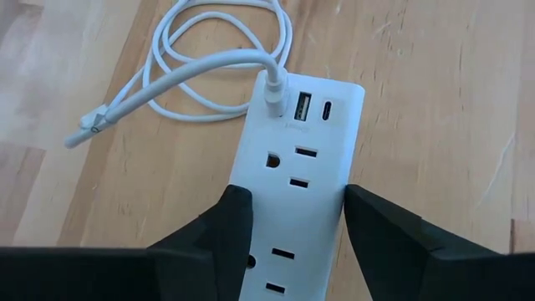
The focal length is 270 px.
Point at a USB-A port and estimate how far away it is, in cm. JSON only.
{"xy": [305, 96], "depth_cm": 10.2}
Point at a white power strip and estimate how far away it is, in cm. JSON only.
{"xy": [294, 155], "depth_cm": 9.9}
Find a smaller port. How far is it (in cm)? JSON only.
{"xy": [328, 107], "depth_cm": 10.0}
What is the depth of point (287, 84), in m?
0.100
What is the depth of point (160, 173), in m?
0.157
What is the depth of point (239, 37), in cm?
16.8
